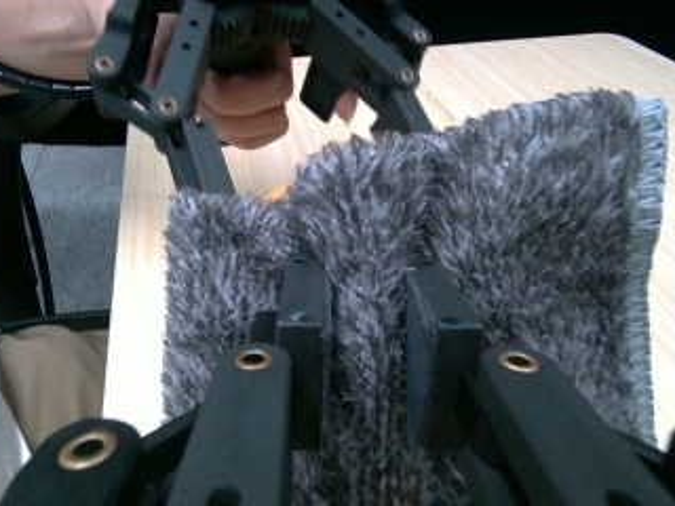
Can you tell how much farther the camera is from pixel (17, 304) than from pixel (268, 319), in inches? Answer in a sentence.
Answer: It's 14.6 inches farther away.
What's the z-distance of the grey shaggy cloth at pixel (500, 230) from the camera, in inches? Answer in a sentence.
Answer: It's roughly 3.5 inches from the lens.
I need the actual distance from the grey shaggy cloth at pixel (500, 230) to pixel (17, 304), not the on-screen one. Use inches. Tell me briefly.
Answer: 20.5 inches or so.
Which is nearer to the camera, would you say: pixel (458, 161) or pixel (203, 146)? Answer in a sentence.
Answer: The closer one is pixel (458, 161).
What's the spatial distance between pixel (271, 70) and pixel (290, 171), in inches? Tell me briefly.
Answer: Approximately 6.0 inches.
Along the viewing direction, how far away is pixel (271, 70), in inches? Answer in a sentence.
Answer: I'd say 8.1 inches.
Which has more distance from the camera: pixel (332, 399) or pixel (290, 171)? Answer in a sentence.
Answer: Pixel (290, 171) is the more distant one.
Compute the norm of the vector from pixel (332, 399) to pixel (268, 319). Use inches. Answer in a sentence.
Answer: They're about 0.8 inches apart.
